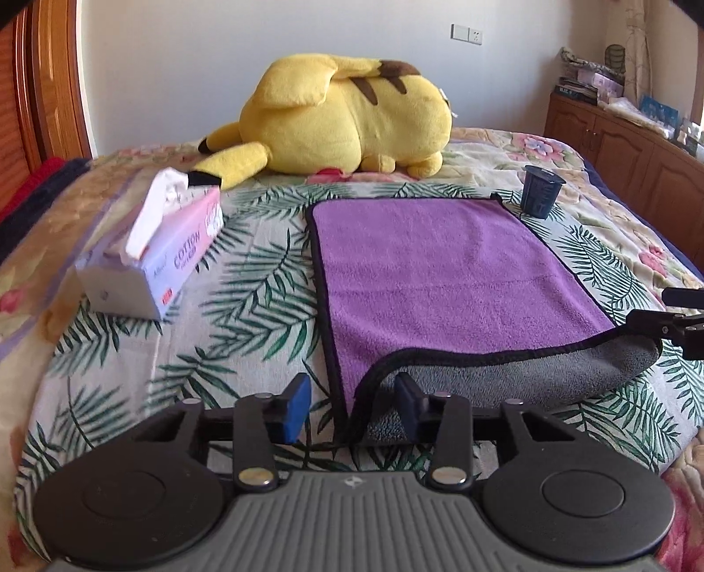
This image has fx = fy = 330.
Checking the spot at (515, 370) against the spot at (374, 77), the one with less depth is the spot at (515, 370).
When the spot at (276, 132) and the spot at (461, 149) are compared by distance to the camera, the closer is the spot at (276, 132).
The camera is separated from the spot at (357, 286) by 26.7 cm.
Between the spot at (602, 346) and the spot at (431, 365), the lens is nearest to the spot at (431, 365).
The actual distance between the spot at (515, 370) and the spot at (461, 149) is close to 69.6 cm.
